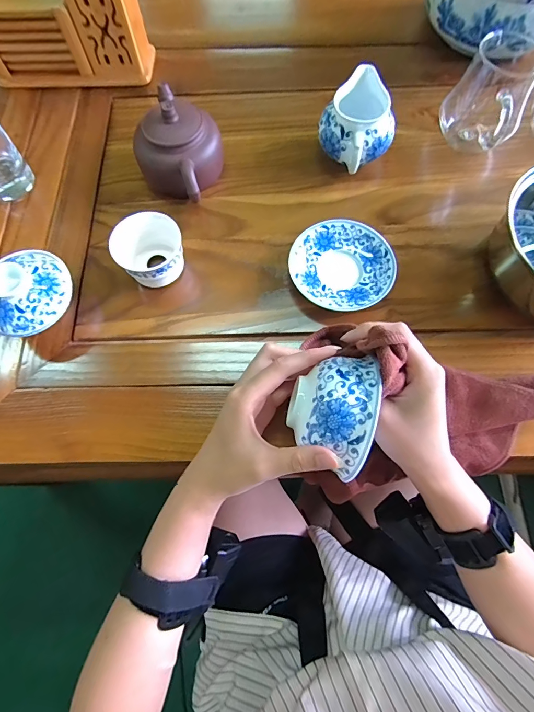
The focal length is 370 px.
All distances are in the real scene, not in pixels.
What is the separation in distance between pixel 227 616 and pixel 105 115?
657mm

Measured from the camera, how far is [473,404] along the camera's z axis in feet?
1.056

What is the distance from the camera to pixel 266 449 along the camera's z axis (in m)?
0.256

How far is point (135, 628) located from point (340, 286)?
33.1 centimetres

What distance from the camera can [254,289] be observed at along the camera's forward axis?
376 mm

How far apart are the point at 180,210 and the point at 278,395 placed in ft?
0.798

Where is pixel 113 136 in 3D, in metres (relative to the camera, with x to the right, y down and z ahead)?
(-0.192, -0.274, 0.459)

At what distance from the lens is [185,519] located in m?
0.273

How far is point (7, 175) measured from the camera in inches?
16.58

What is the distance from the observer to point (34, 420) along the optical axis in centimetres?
33.9

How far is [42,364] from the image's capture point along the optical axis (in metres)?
0.358

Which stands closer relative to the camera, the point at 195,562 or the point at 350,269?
the point at 195,562

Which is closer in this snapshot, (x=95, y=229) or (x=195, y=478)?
(x=195, y=478)

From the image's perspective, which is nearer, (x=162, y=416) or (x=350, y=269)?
(x=162, y=416)

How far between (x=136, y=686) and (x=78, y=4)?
25.88 inches

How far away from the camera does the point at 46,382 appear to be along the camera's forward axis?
0.350 m

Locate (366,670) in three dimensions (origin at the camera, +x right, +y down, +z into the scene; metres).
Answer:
(0.074, 0.235, 0.275)

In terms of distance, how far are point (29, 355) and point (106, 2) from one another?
1.325 feet

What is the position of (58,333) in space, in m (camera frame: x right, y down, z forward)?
(-0.205, -0.022, 0.363)

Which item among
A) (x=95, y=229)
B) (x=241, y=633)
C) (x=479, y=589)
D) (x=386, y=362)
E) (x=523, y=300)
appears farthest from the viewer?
(x=241, y=633)

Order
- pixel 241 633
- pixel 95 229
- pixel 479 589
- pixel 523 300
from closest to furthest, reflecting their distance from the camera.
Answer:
1. pixel 479 589
2. pixel 523 300
3. pixel 95 229
4. pixel 241 633

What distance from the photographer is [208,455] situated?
0.273 metres

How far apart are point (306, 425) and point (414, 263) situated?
236 mm
